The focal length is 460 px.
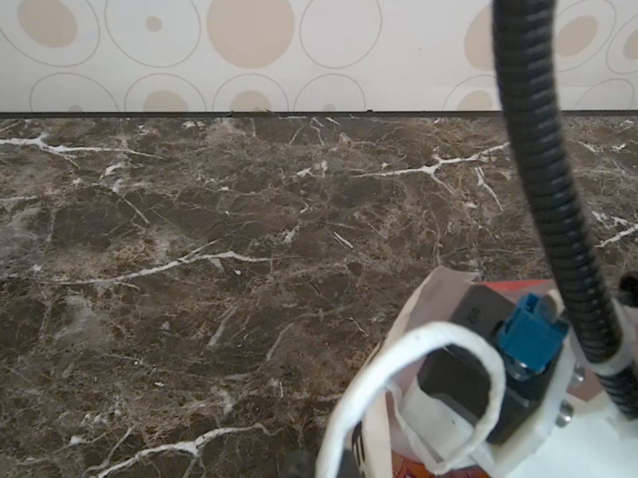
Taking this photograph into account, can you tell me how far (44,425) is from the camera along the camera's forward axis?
1.191ft

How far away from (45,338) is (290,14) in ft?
1.359

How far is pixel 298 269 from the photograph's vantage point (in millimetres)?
471

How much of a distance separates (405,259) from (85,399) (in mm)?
325

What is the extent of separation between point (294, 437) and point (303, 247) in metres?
0.178

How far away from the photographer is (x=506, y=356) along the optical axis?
0.126 meters

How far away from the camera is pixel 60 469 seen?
34.8cm

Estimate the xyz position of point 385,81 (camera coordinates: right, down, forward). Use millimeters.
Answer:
(93, -208, 630)

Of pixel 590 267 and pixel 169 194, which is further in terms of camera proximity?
pixel 169 194

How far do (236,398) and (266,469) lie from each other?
0.192 ft

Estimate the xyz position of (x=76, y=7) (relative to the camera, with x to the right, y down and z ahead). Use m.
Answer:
(-0.265, -0.238, 0.487)

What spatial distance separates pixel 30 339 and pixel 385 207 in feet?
1.224

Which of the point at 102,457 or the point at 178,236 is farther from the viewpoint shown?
the point at 178,236

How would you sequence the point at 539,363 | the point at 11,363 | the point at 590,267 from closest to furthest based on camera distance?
1. the point at 590,267
2. the point at 539,363
3. the point at 11,363

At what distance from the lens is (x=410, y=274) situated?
48.4cm

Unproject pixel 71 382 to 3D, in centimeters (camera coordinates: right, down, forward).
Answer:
(-20.6, 11.1, 38.2)

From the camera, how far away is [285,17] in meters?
0.537

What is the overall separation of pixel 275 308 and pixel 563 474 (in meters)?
0.336

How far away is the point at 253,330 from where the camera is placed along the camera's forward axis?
42.7cm

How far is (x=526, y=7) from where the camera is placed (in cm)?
6.5

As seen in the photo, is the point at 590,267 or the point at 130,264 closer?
the point at 590,267

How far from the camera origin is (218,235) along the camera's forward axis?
1.577 ft

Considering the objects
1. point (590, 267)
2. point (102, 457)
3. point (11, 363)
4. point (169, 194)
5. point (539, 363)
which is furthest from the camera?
point (169, 194)
